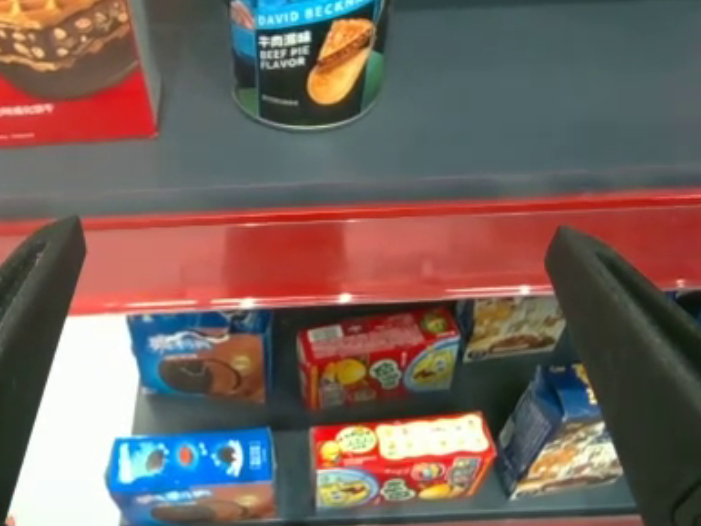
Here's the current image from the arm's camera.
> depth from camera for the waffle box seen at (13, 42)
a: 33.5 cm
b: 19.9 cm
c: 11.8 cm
b
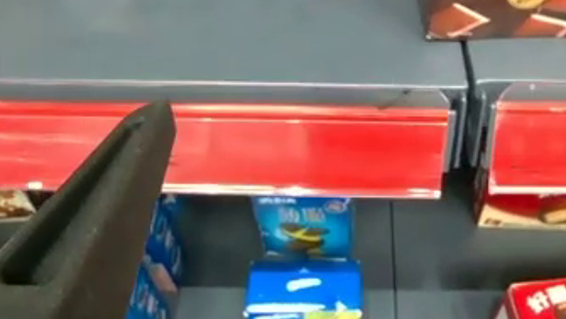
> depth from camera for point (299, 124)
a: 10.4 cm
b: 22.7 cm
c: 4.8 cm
b
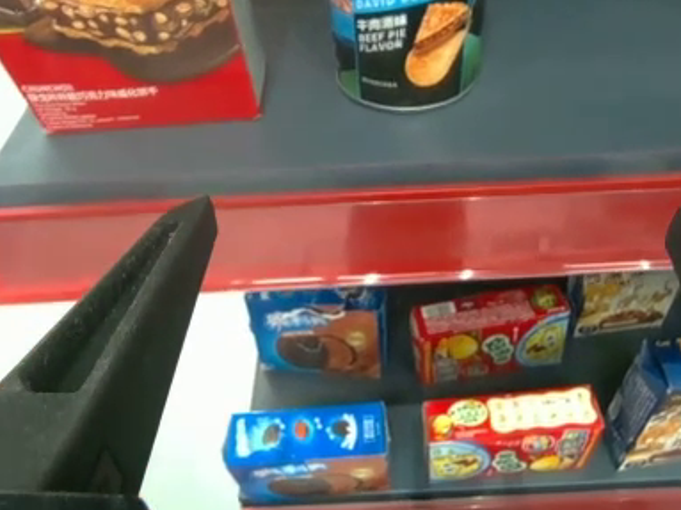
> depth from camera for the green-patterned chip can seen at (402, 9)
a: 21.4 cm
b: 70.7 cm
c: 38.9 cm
a
